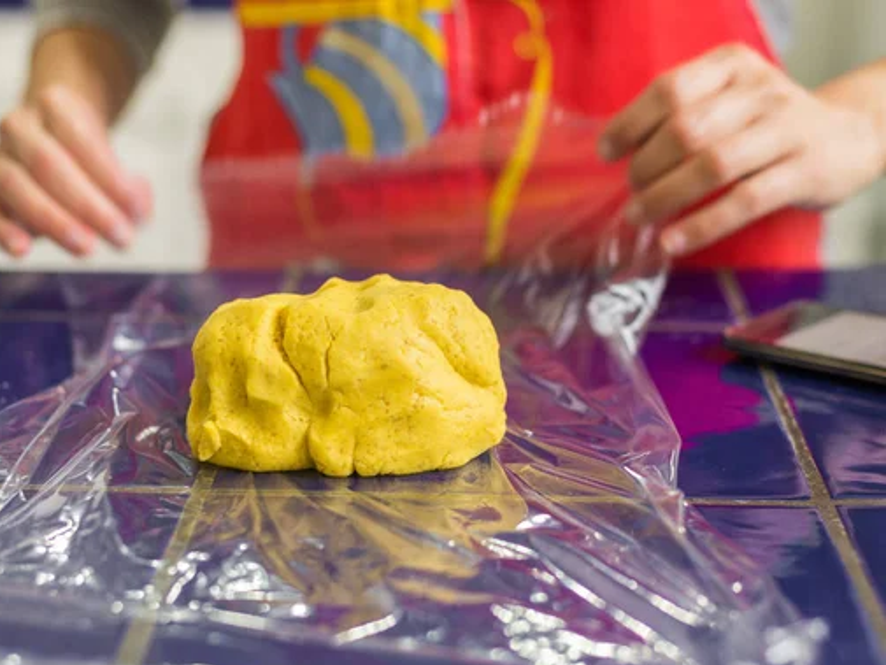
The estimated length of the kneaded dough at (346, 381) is 0.130m.
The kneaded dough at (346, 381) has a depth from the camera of 0.754m.
